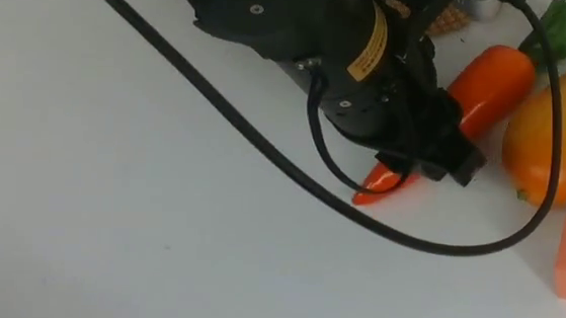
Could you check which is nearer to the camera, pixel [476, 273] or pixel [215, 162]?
I'd say pixel [476, 273].
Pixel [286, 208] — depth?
That's 23.9 inches.
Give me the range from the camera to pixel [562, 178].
I'd estimate 20.1 inches.
